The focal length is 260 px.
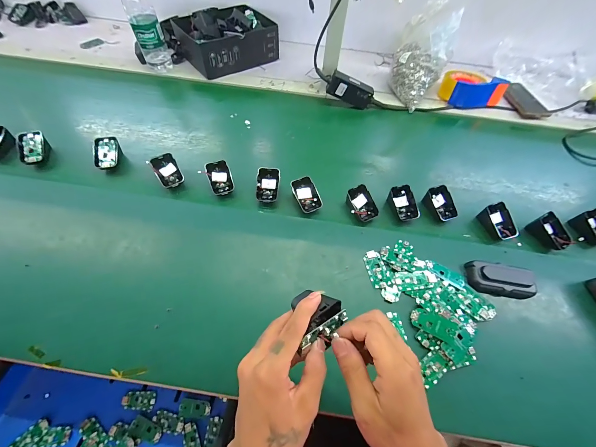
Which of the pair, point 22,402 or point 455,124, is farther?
point 455,124

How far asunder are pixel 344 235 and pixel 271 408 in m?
0.319

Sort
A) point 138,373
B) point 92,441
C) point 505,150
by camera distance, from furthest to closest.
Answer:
point 505,150, point 92,441, point 138,373

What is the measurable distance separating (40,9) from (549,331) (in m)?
1.593

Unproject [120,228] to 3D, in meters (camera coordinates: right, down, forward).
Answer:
(-0.323, 0.010, 0.473)

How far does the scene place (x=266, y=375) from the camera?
0.687 feet

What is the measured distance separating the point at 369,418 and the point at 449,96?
780mm

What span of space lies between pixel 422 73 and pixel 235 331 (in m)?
0.740

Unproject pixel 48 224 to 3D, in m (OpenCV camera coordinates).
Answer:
(-0.457, 0.001, 0.476)

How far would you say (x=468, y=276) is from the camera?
452mm

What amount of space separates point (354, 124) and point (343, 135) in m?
0.046

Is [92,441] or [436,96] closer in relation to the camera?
[92,441]

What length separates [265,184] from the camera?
0.517m

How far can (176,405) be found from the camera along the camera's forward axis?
1.739 feet

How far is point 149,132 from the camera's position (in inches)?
23.81

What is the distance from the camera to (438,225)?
513 mm

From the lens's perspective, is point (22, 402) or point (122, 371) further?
point (22, 402)

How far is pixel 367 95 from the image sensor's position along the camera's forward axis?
0.662m

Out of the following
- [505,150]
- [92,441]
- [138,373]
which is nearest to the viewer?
[138,373]

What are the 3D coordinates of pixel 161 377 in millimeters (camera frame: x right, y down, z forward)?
(-192, 216, 366)

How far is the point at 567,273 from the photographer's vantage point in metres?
0.473

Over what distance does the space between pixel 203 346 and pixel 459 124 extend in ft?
2.749

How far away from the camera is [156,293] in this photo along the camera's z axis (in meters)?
0.415
